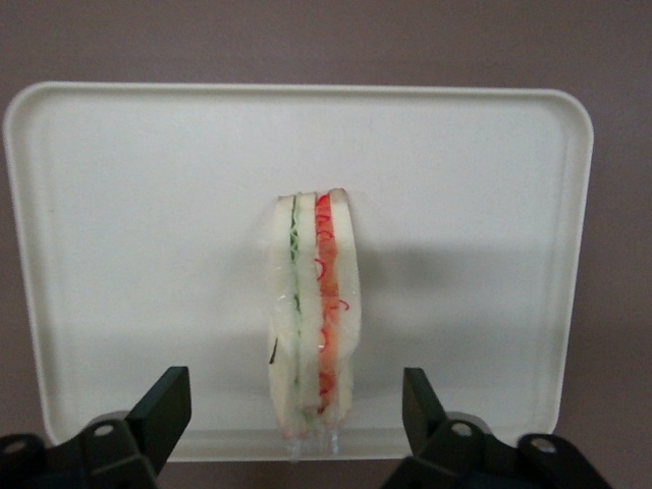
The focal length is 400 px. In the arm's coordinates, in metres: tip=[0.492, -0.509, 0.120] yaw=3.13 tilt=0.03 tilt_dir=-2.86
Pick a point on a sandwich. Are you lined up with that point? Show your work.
Sandwich: at (311, 311)
Where the gripper would land: (302, 344)
Gap right in the picture: about 0.005 m
Gap up in the picture: about 0.014 m
Picture right, in the arm's axes = (cos(yaw), sin(yaw)) = (cos(3.13), sin(3.13)) = (-1.000, 0.012)
Picture up, in the arm's axes = (-sin(yaw), cos(yaw)) = (-0.012, -1.000)
Move = gap right * picture right + gap up * picture up = 0.005 * (-1.000, 0.012) + 0.014 * (-0.012, -1.000) = (-0.005, -0.014) m
New position = tip + move = (0.492, -0.509) + (-0.005, -0.014) = (0.487, -0.523) m
Distance to move = sqrt((-0.005)^2 + (-0.014)^2) = 0.015 m
Lined up (within 0.02 m)? 0.015 < 0.02, so yes
